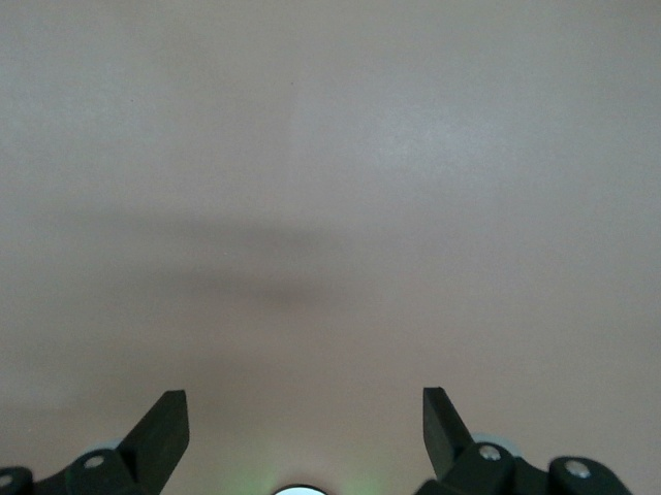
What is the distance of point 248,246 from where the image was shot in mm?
631

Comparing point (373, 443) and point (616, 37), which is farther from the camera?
point (373, 443)

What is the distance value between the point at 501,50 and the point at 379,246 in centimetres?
33.2

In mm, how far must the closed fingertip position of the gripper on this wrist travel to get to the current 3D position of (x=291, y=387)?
536

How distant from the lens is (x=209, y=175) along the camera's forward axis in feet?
2.008

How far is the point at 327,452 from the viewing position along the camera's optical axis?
68.0 cm

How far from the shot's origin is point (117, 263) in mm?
640

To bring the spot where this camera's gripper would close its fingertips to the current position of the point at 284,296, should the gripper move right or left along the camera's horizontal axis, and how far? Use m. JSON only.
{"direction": "left", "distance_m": 0.067}

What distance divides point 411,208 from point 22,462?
80.2 cm

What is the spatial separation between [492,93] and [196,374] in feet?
2.100

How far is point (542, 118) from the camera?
0.577 metres

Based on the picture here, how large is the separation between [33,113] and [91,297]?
29.6cm

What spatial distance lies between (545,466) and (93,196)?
2.837 feet

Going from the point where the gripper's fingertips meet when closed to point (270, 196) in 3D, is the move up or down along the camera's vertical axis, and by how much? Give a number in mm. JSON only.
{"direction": "up", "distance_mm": 141}

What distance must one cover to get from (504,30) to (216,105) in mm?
428

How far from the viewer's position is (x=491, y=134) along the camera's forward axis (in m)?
0.586

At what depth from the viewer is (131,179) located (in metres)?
0.616

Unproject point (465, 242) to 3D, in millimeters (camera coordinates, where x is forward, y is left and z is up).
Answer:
(617, -204, 10)

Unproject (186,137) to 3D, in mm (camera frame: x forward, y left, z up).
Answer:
(603, 222, 169)

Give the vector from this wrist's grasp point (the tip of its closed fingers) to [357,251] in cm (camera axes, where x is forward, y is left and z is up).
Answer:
(46.2, -4.9, 5.7)

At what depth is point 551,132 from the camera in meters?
0.580

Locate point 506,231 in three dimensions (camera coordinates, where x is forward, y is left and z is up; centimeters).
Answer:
(61.1, -26.6, 2.7)

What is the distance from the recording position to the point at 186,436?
16.7 centimetres
